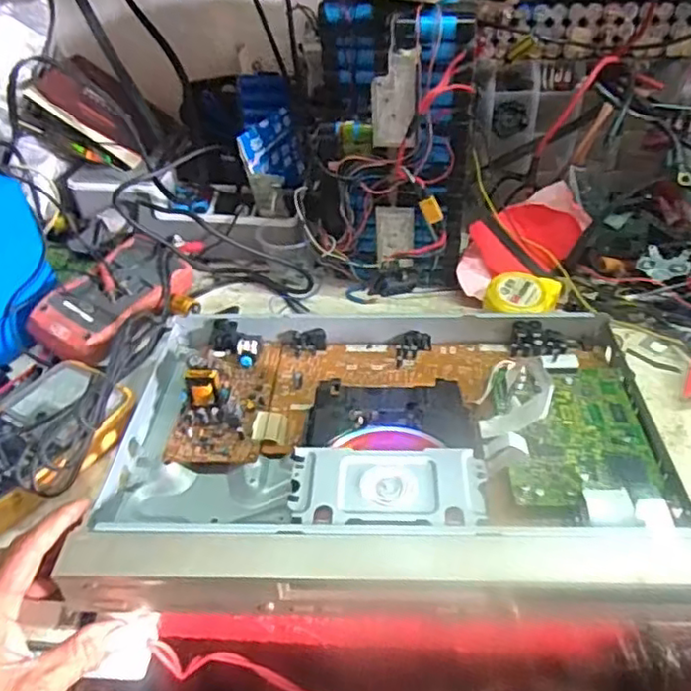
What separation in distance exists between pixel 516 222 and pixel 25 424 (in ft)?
1.69

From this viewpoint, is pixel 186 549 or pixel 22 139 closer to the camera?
pixel 186 549

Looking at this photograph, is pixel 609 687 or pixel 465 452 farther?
pixel 609 687

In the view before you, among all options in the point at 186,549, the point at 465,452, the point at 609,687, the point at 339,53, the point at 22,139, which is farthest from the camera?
the point at 22,139

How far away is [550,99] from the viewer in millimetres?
691

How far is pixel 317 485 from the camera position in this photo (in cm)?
44.7

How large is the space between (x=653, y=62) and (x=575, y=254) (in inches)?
9.86

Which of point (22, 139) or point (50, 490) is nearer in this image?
point (50, 490)

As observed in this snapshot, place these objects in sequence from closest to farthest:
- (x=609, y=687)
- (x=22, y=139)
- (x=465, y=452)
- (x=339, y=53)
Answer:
(x=465, y=452) → (x=339, y=53) → (x=609, y=687) → (x=22, y=139)

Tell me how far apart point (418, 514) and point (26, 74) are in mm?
681

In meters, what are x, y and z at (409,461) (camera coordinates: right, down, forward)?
(0.047, 0.083, 0.459)

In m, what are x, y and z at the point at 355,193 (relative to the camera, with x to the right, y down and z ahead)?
(0.011, -0.154, 0.626)

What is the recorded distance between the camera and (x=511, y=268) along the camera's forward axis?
2.157ft

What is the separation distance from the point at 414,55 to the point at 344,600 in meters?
0.43

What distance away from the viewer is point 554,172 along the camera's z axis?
0.71m

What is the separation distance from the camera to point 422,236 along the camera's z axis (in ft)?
2.15

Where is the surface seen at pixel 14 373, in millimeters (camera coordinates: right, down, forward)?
(-326, 26, 626)

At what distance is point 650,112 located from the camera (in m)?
0.61

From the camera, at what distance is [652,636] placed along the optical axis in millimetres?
409

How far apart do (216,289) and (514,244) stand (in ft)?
1.10

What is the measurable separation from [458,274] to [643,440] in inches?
10.16

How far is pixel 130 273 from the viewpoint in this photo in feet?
2.19

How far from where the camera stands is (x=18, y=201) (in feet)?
1.99
